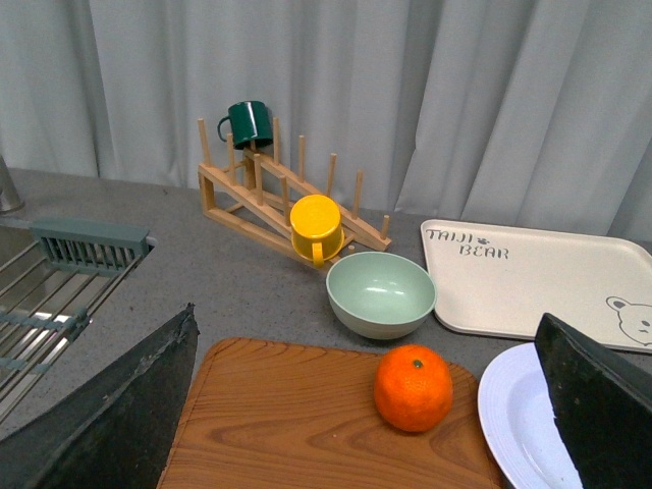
pixel of the dark green mug	x=248, y=121
